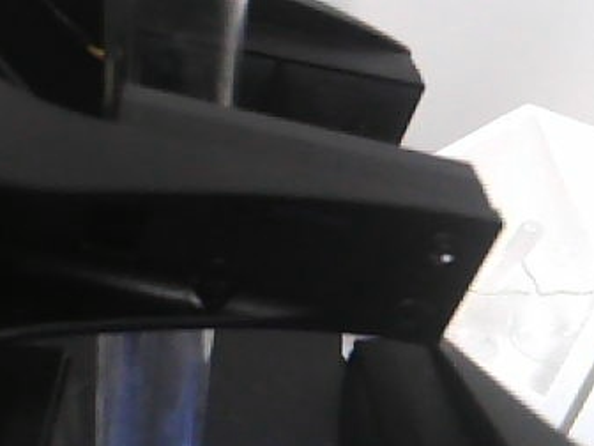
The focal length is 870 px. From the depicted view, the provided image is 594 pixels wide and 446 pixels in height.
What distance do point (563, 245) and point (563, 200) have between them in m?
0.032

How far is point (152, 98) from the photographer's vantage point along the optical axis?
8.8 cm

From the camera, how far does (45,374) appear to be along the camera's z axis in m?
0.102

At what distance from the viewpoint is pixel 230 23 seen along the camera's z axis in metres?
0.099

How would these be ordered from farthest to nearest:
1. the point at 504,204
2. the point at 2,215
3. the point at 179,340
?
1. the point at 504,204
2. the point at 179,340
3. the point at 2,215

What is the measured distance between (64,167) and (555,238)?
624 mm

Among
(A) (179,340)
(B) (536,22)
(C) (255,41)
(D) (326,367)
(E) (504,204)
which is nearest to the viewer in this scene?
(A) (179,340)

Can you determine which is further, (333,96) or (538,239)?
(538,239)

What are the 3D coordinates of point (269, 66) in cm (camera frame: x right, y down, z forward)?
(-0.4, -2.6, 14.8)

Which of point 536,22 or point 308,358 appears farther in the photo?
point 536,22

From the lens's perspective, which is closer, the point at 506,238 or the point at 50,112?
the point at 50,112

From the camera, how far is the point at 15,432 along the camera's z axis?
9.0 centimetres

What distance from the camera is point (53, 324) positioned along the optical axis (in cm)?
8.8

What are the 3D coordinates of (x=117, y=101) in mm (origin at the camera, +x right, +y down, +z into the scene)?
(-18, -12, 89)

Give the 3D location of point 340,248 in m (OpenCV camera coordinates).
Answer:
(0.004, 0.003, 0.088)

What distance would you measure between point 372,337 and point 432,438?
0.039 ft

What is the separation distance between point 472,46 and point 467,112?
5.8 cm

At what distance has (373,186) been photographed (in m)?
0.087

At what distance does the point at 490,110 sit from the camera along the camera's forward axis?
0.761 metres

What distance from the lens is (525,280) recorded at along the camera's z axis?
63.6 cm

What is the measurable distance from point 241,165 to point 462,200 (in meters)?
0.023

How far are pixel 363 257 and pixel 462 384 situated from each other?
0.066 ft

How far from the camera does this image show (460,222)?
0.285 feet
